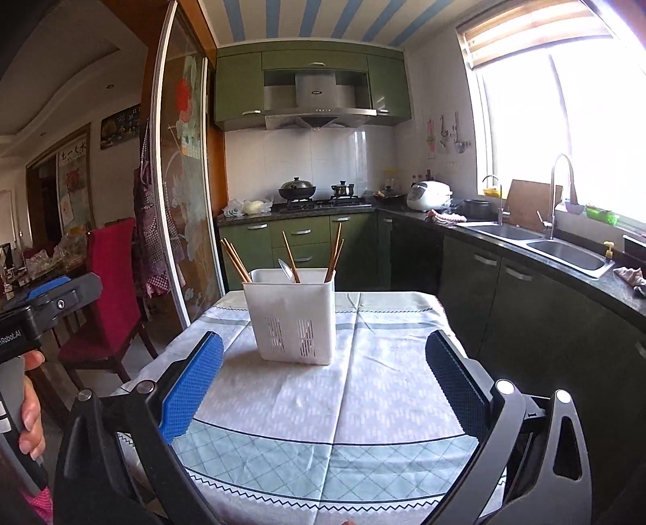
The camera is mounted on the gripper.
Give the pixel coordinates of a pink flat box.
No pink flat box in view.

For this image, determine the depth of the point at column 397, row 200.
About 2.02 m.

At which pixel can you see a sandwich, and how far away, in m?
Not in this picture.

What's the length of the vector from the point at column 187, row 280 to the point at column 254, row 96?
About 1.56 m.

